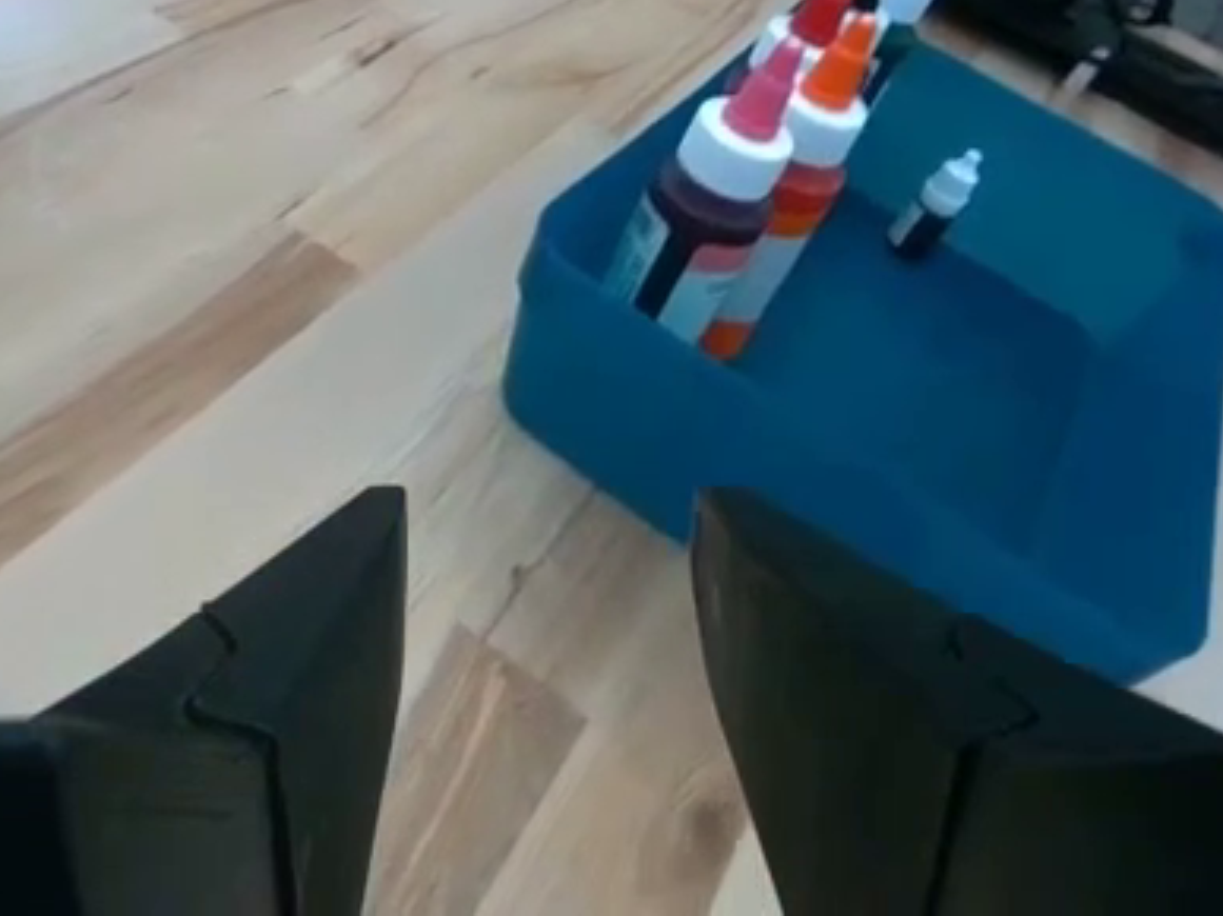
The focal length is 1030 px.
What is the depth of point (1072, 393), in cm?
39.4
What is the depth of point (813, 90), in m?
0.284
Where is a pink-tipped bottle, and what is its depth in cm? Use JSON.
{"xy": [699, 216], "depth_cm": 27.0}
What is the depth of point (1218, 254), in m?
0.375
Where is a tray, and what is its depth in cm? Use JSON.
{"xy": [968, 399], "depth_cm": 37.3}
